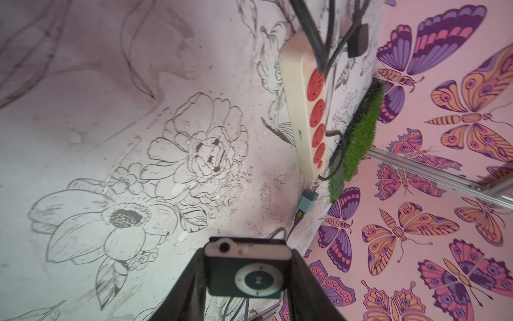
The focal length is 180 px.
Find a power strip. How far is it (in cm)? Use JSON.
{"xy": [305, 85], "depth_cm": 19.8}
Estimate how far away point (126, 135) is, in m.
0.117
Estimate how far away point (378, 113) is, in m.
0.597
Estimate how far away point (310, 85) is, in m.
0.202
